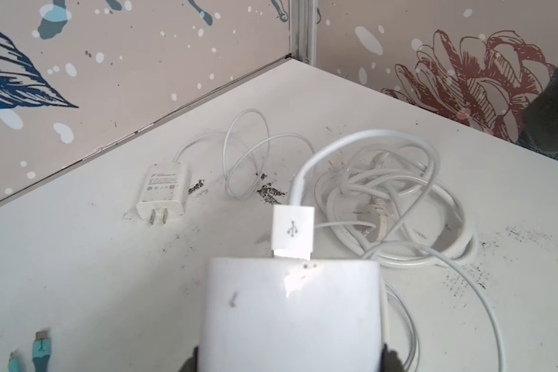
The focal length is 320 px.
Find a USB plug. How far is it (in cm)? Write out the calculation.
Pixel: (292, 231)
Edges: (271, 230), (313, 233)
Span in the image = √((313 - 271)² + (233 - 230)²) = 42 px
Actual span ≈ 1.2 cm
Distance from the camera = focal length × actual span / span in the image = 320 × 1.2 / 42 = 9.1 cm
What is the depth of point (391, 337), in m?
0.26
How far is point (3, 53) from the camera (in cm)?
34.8
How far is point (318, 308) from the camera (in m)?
0.08
